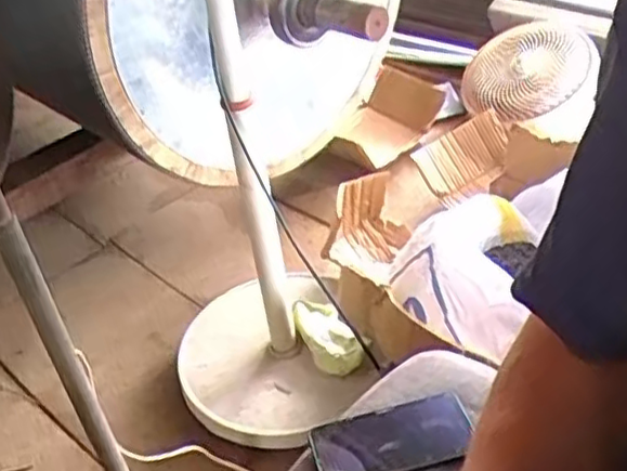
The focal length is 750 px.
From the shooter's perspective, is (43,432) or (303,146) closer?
(43,432)

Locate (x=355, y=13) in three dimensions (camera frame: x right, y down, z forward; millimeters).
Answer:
(60, -314, 1060)

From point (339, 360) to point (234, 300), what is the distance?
0.240 m

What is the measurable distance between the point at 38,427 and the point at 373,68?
0.881 metres

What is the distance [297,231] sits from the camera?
1.336 m

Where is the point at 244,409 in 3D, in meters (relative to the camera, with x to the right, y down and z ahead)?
(-0.097, 0.245, 1.055)

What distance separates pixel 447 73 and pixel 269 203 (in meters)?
0.782

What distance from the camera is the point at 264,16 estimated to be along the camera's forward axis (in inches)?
47.98

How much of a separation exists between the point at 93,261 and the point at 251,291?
0.363 meters

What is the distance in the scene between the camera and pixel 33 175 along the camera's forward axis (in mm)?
1505

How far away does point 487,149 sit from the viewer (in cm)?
144.2

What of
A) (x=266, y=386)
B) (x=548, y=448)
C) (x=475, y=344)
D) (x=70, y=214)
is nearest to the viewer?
(x=548, y=448)

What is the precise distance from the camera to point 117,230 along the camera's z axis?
1523mm

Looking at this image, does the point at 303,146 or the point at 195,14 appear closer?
the point at 195,14

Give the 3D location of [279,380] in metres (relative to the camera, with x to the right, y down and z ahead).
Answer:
(-0.048, 0.208, 1.078)

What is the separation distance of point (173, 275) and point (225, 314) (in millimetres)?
170

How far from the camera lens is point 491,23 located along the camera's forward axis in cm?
172.4

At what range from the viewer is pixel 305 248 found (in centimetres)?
134.9

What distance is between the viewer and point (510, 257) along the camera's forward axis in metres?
1.097

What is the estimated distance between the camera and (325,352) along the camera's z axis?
3.542 ft

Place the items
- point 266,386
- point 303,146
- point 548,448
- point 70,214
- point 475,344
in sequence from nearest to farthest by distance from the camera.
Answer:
point 548,448 → point 475,344 → point 266,386 → point 303,146 → point 70,214

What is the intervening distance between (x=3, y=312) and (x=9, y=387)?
0.611 feet

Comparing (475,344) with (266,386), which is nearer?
(475,344)
